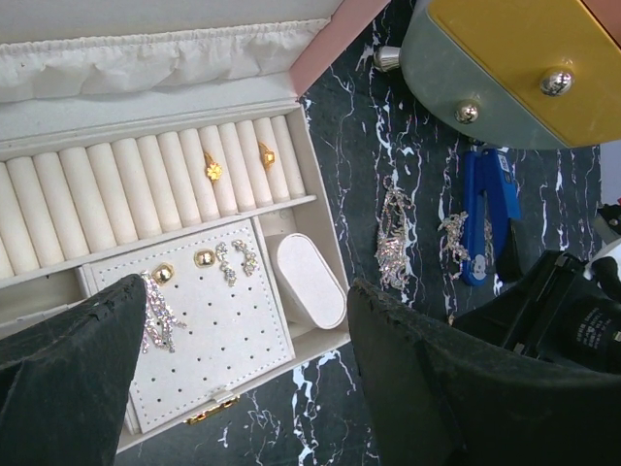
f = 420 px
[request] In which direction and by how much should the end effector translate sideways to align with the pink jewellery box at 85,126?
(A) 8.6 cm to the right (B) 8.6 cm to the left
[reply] B
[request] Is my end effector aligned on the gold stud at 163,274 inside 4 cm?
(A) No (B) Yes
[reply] A
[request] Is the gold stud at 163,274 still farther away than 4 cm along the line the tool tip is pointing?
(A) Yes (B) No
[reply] A
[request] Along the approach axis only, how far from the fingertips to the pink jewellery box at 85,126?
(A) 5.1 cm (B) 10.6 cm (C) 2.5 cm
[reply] B
